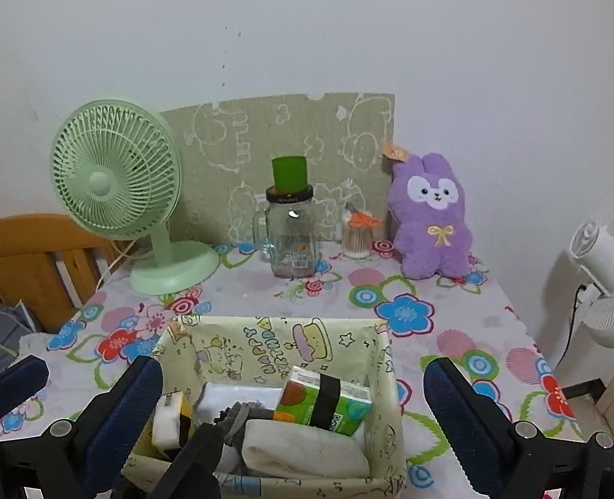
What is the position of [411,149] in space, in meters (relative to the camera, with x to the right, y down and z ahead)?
(0.193, -0.185, 0.560)

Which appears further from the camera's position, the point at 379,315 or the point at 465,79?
the point at 465,79

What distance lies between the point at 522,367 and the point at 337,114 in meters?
0.49

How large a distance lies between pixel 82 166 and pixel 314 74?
1.314ft

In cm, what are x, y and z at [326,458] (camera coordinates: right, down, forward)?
(1.4, 13.8, 18.4)

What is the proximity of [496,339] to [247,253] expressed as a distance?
45.5 cm

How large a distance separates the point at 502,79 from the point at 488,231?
32.1cm

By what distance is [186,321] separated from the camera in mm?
281

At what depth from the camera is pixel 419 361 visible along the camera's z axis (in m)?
0.34

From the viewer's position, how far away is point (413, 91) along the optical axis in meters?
0.51

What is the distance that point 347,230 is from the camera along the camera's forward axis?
55.2cm

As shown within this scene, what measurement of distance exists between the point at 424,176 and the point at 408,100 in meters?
0.14

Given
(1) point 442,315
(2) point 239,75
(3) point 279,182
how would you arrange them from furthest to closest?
(2) point 239,75 > (3) point 279,182 > (1) point 442,315

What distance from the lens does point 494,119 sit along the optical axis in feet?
1.70

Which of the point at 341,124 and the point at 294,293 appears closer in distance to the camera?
the point at 294,293

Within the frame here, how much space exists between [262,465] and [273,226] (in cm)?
36.0

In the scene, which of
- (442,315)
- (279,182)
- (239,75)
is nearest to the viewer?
(442,315)

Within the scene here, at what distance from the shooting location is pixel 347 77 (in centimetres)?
50.9

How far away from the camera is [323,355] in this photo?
281 mm

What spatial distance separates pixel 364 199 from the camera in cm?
60.8

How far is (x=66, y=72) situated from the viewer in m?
0.48

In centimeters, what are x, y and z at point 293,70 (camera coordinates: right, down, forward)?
(-2.0, -31.4, 50.7)

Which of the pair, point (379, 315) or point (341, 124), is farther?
point (341, 124)
